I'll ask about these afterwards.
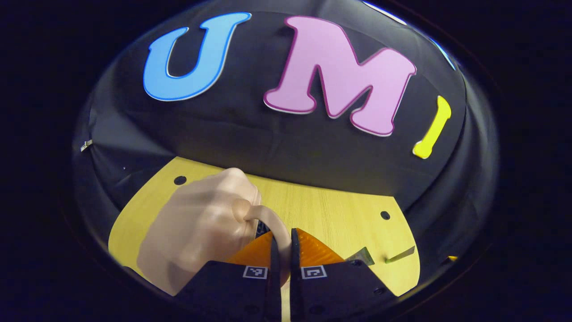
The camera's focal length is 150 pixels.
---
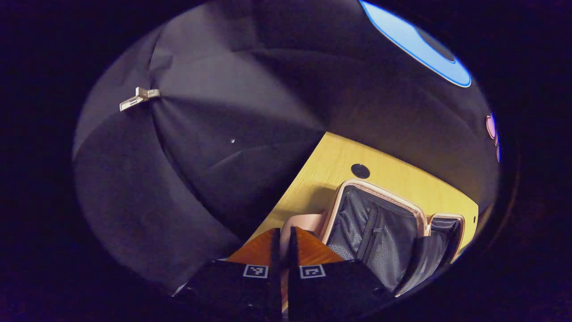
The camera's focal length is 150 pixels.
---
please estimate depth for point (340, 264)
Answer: 6.2 centimetres
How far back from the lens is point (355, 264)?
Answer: 6.1 centimetres
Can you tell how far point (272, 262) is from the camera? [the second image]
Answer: 7.5 centimetres
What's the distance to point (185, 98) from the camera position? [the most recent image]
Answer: 24.6 centimetres
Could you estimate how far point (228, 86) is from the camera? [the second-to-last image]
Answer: 27.8 centimetres
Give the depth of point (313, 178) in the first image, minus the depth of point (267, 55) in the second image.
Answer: 26.9 centimetres
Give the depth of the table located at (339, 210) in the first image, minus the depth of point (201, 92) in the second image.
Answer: 21.9 centimetres
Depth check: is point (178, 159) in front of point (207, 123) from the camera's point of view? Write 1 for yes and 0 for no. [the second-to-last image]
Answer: 0
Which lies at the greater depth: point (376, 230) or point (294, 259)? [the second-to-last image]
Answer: Point (376, 230)
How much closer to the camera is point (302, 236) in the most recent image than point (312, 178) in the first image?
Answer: 39.0 centimetres
